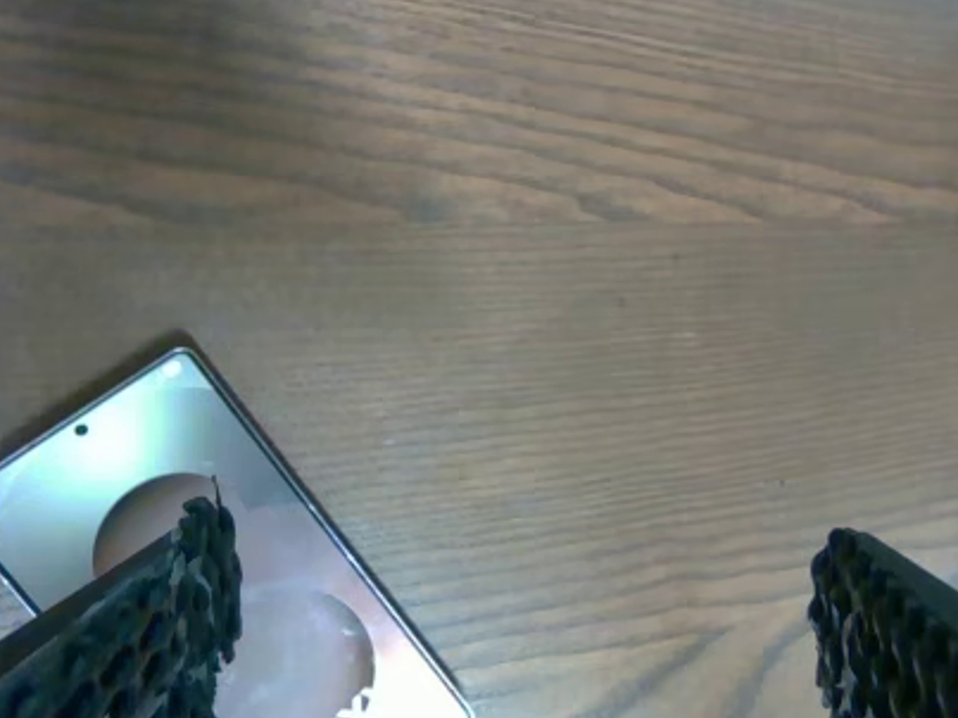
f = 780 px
the phone side-to-side offset from the fingertips: left: 13.6 cm
the phone forward offset from the gripper tips along the tool axis: 10.6 cm
